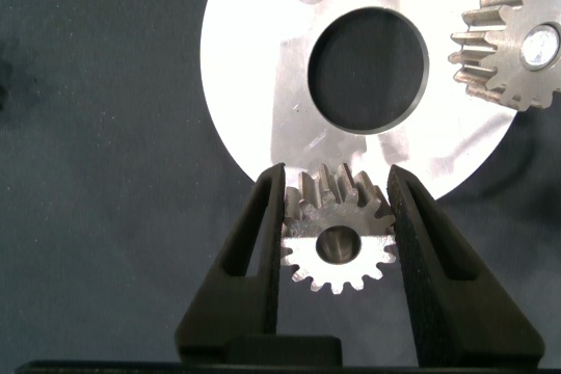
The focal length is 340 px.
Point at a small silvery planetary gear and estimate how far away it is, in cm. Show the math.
Pixel: (337, 244)
Edges: (336, 174), (339, 292)
Size in pixels = √((339 - 336)² + (292 - 174)²) = 118 px
Actual size ≈ 4.3 cm
Depth = focal length · actual size / size in pixels = 340 · 4.3 / 118 = 12.4 cm
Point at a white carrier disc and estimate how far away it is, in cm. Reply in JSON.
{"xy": [266, 94], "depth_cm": 14.0}
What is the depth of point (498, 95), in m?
0.126
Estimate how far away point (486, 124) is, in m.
0.152
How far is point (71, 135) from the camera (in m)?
0.151
